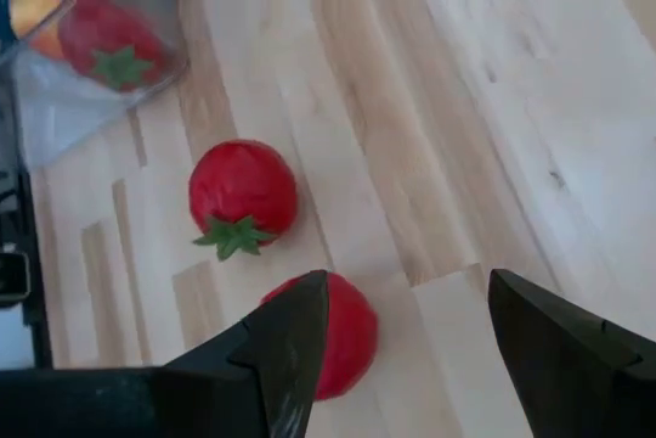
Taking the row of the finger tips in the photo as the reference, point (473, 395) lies below it.
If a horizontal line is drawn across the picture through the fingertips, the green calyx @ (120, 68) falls above it.
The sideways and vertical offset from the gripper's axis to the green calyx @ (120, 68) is 20.5 centimetres to the left and 6.1 centimetres up.
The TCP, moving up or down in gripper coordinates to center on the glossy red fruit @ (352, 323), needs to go 6.4 centimetres down.
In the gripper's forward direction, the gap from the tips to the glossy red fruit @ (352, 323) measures 7.7 centimetres.
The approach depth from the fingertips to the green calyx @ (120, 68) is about 22.4 centimetres.
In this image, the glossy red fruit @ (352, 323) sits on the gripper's left.
